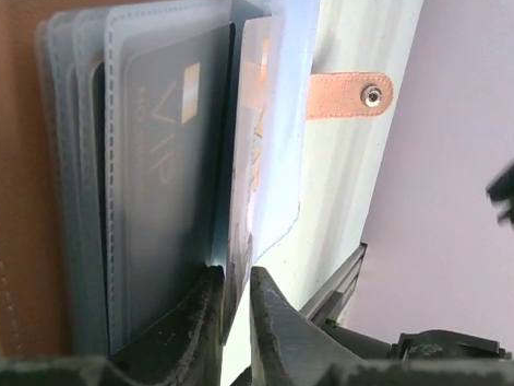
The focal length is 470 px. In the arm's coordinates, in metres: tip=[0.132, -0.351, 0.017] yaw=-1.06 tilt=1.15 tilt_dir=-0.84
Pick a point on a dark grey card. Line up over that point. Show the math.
Dark grey card: pixel (167, 166)
Where the gripper would land: (198, 266)
Gap right in the image ≈ -0.026 m
Gap up in the image ≈ 0.056 m
Image right, in the arm's axes = (cos(yaw), sin(yaw)) = (cos(-1.06), sin(-1.06)) = (0.489, -0.872)
Image up, in the arm's axes = (-sin(yaw), cos(yaw)) = (0.872, 0.489)
Move = gap right × image right + gap up × image up = -0.026 × (0.489, -0.872) + 0.056 × (0.872, 0.489) = (0.036, 0.050) m
Goal = tip + move = (0.132, -0.351) + (0.036, 0.050) = (0.168, -0.301) m
Length of the move = √(0.036² + 0.050²) = 0.062 m
Lined up before the move (within 0.02 m)? 0.062 ≥ 0.02, so no
